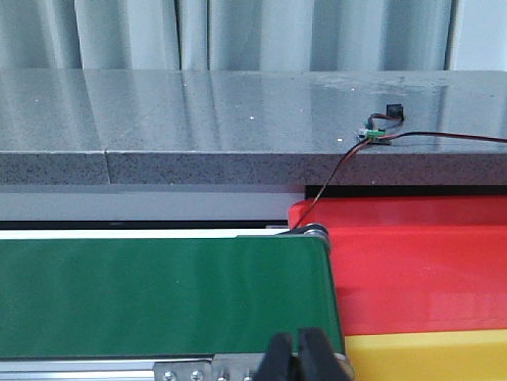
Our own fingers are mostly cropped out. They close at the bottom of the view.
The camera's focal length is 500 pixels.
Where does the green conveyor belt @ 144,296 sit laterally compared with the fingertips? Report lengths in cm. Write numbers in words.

left: eleven centimetres

